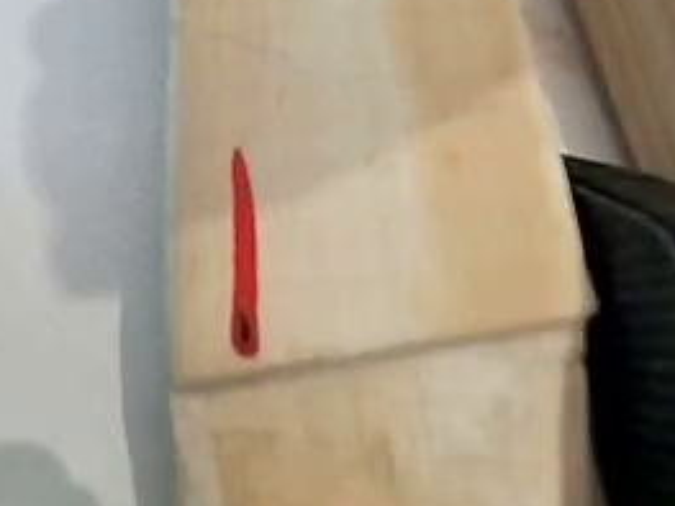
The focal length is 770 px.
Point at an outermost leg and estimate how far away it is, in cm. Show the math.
Location: (345, 26)
Edge pixels: (173, 134), (548, 113)
Size in pixels = sqrt((548 - 173)**2 + (134 - 113)**2) = 376 px
Real size ~ 3.8 cm
Depth = focal length * real size / size in pixels = 770 * 3.8 / 376 = 7.8 cm
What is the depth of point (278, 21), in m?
0.086
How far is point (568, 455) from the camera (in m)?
0.066
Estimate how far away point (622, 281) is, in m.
0.072
